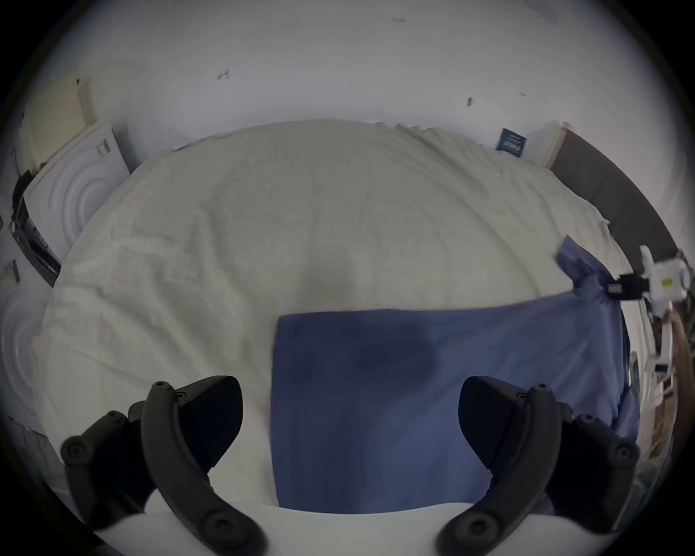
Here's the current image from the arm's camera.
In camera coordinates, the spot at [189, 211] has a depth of 26.4 cm.
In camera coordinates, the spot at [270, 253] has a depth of 21.8 cm.
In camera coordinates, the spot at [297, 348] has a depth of 16.0 cm.
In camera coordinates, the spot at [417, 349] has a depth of 16.2 cm.
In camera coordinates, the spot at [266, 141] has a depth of 44.8 cm.
